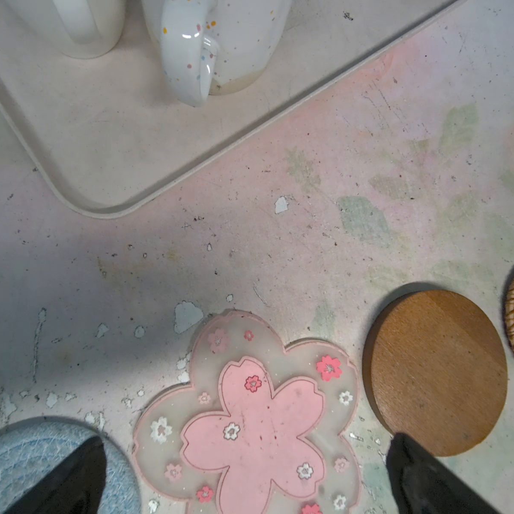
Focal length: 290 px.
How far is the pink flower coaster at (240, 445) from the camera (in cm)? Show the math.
Real size ≈ 14.5 cm
Edges: (144, 412), (354, 412)
Apparent size = 354 − 144 = 210 px
Depth = focal length × real size ÷ apparent size = 290 × 14.5 ÷ 210 = 20.0 cm
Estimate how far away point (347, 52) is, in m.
0.228
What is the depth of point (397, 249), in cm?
22.4
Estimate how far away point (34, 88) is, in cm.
19.0
